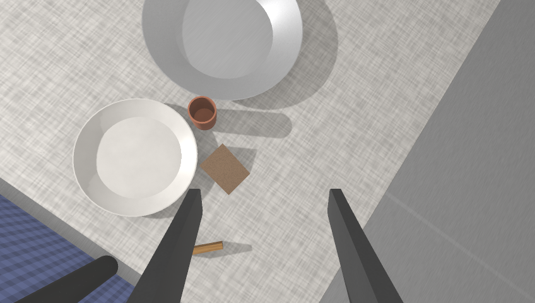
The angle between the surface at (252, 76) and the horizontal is 32 deg.
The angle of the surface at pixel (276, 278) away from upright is 90 deg.
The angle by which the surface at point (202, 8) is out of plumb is 90 deg.
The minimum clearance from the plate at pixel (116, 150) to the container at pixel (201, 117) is 0.007 m.
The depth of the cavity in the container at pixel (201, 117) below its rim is 0.053 m.
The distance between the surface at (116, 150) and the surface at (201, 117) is 0.139 m.
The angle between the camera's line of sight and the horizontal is 79 deg.
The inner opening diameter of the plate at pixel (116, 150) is 0.176 m.
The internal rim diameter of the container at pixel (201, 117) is 0.036 m.
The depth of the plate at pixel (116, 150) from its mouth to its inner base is 0.014 m.
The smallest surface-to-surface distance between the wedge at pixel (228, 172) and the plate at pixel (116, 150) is 0.005 m.
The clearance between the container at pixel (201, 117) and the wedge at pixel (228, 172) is 0.033 m.
